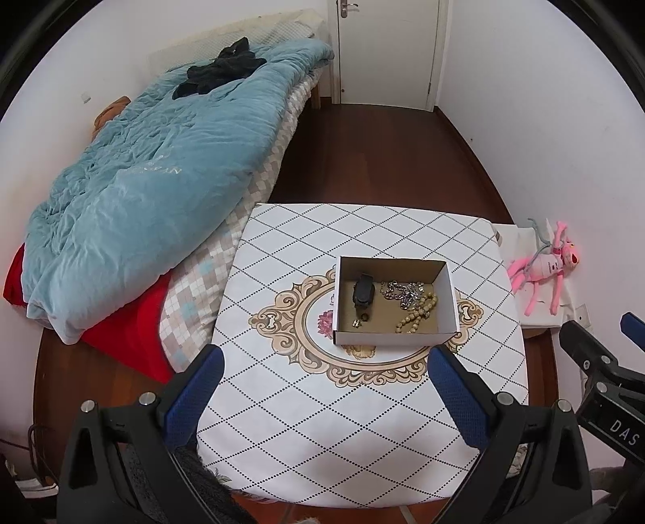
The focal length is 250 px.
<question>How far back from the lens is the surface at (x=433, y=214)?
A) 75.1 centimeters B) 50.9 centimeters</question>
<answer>B</answer>
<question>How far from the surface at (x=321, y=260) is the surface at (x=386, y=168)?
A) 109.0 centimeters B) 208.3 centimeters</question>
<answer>A</answer>
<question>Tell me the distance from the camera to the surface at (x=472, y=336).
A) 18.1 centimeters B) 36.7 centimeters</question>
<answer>B</answer>
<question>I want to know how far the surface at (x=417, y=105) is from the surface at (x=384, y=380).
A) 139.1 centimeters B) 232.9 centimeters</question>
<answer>B</answer>
